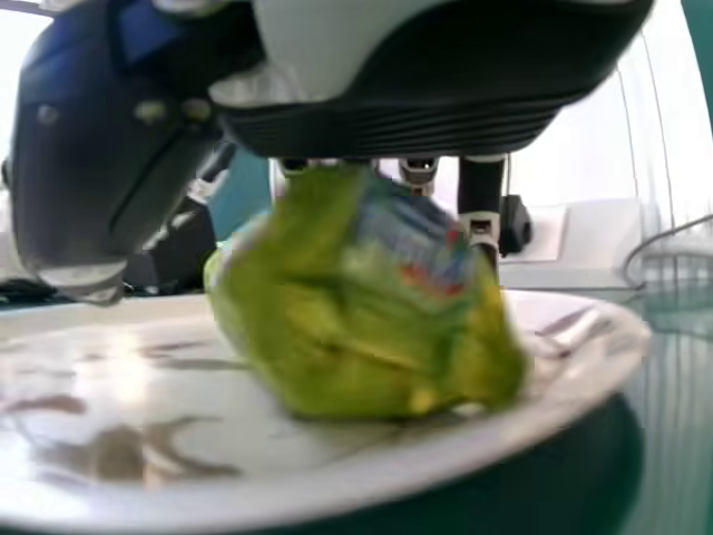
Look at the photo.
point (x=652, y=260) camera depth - 0.422 m
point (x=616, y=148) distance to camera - 0.464 m
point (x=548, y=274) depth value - 0.427 m
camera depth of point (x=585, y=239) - 0.430 m
